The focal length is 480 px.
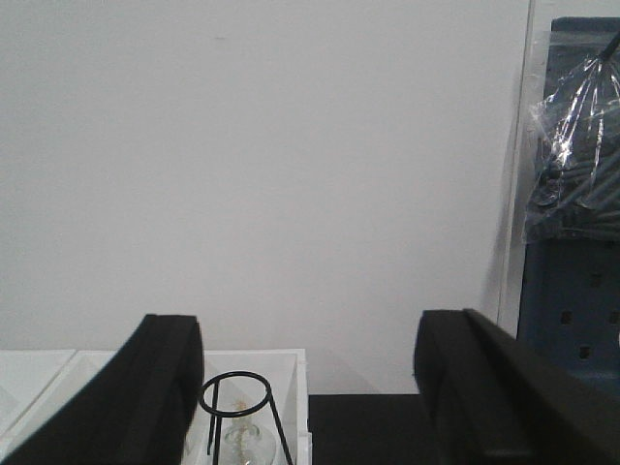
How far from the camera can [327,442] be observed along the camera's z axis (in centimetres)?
65.8

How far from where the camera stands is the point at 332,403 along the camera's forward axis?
0.739 m

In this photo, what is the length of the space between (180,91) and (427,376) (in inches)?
24.19

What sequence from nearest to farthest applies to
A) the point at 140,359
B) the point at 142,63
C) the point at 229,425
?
the point at 140,359 < the point at 229,425 < the point at 142,63

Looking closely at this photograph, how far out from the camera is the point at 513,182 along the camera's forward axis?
677 mm

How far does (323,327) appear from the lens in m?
0.730

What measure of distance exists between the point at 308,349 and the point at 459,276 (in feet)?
0.832

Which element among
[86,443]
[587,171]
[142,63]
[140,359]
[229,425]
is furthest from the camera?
[142,63]

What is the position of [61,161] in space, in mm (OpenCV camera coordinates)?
(-347, -80, 666)

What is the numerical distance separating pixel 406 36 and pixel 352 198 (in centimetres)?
22.8

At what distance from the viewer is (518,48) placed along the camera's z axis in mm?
640

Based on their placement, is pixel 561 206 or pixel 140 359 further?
pixel 561 206

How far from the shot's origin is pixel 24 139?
658mm

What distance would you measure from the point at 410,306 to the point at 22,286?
57.5 centimetres

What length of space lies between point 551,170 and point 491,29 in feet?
0.661

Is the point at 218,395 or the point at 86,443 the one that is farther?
the point at 218,395

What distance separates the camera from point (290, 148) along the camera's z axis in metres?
0.667

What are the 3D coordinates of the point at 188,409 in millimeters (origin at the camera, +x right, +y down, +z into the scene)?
(-26, 40, 101)

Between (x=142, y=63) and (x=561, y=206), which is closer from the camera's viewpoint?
(x=561, y=206)

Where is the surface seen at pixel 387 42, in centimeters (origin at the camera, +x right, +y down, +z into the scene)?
(9.9, -23.4, 63.6)

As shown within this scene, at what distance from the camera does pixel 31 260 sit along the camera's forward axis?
0.698 meters

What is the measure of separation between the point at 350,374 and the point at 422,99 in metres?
0.428

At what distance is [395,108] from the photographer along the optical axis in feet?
2.155
